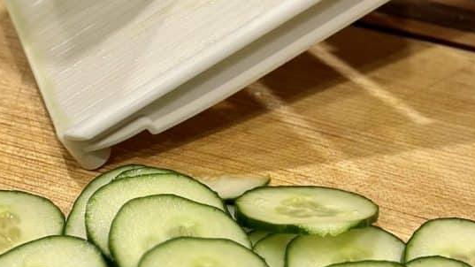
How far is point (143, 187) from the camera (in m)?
0.456
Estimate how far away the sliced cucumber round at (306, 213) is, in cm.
45.5
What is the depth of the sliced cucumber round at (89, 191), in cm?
46.4
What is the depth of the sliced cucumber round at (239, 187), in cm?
47.4
